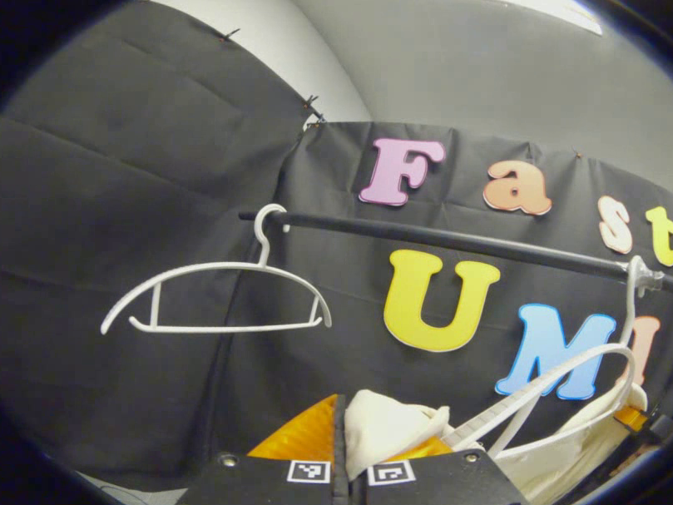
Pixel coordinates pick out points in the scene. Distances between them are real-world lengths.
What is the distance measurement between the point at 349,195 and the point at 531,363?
875 millimetres

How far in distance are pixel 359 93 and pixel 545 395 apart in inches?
101.24

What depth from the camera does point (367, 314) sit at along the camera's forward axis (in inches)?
29.94

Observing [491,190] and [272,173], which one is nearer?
[491,190]

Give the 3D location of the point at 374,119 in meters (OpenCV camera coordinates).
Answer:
(0.357, -1.477, 2.274)

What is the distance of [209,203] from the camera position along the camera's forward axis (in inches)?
33.50

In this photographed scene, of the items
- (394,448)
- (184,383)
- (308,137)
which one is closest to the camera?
(394,448)

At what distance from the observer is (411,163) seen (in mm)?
889

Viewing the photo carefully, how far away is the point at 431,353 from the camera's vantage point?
25.82 inches

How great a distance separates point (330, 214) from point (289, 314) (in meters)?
0.423

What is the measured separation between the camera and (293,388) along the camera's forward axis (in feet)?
2.421

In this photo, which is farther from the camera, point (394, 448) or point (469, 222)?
point (469, 222)

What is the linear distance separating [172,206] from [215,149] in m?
0.289

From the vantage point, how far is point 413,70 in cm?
151.0

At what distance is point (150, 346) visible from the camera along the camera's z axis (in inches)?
26.20

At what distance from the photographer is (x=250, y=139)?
949 millimetres

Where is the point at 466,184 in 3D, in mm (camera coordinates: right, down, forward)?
(437, -268, 799)
